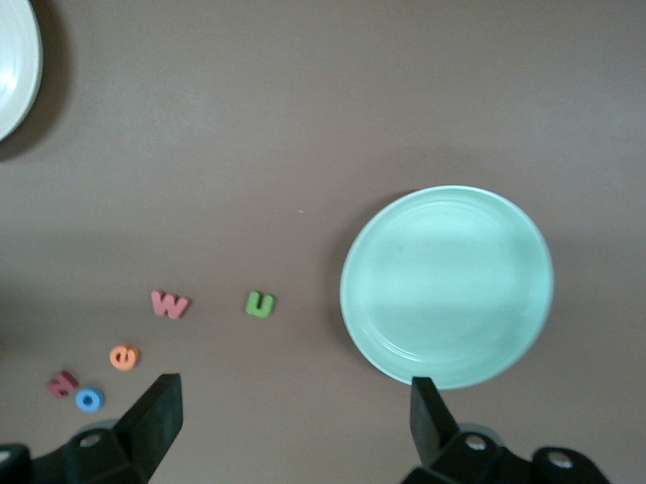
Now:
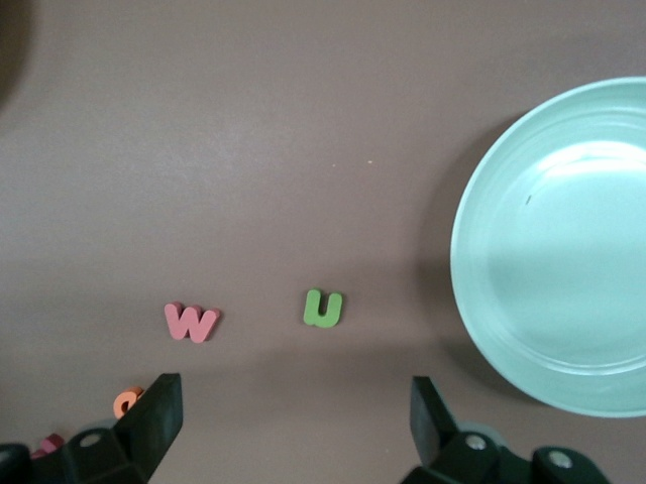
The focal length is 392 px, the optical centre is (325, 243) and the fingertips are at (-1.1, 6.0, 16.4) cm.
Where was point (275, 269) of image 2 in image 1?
[229, 275]
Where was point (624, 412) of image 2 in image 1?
[450, 385]
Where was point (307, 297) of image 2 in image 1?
[249, 296]
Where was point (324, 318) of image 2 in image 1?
[260, 311]
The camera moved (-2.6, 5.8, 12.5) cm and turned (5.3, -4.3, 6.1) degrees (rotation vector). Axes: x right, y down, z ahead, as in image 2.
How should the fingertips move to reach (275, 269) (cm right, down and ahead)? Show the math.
In image 1: (229, 275)
Lens distortion: small
Without the rotation = (229, 275) rotated by (-5.3, 4.3, -6.1) degrees = (264, 320)
Parallax in y = 320 - 269 = 51 px
Pixels from centre = 320 - 243 = 77 px
Depth = (focal length · move down - pixels from centre · move ahead) / parallax = (392 · 5.8 - 77 · 12.5) / 51 = (2273.6 - 962.5) / 51 = 1311.1 / 51 = 25.7 cm
Right of the camera = (x - centre x) · depth / focal length = (275 - 325) · 25.7 / 392 = -3.3 cm
Down from the camera = (y - centre y) · depth / focal length = (269 - 243) · 25.7 / 392 = 1.7 cm
Offset = (right, down, depth) - fingertips = (-3.3, 1.7, 25.7) - (-1.1, 6.0, 16.4) = (-2.2, -4.3, 9.3) cm
Would closing now pinch that exact spot? no
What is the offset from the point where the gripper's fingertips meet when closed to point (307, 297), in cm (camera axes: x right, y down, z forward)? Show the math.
In image 1: (249, 296)
Lens distortion: small
Without the rotation = (249, 296) rotated by (-5.3, 4.3, -6.1) degrees = (286, 339)
Parallax in y = 339 - 297 = 42 px
Pixels from centre = 339 - 243 = 96 px
Depth = (focal length · move down - pixels from centre · move ahead) / parallax = (392 · 5.8 - 96 · 12.5) / 42 = (2273.6 - 1200) / 42 = 1073.6 / 42 = 25.6 cm
Right of the camera = (x - centre x) · depth / focal length = (307 - 325) · 25.6 / 392 = -1.2 cm
Down from the camera = (y - centre y) · depth / focal length = (297 - 243) · 25.6 / 392 = 3.5 cm
Offset = (right, down, depth) - fingertips = (-1.2, 3.5, 25.6) - (-1.1, 6.0, 16.4) = (-0.1, -2.5, 9.2) cm
Would closing now pinch that exact spot? no
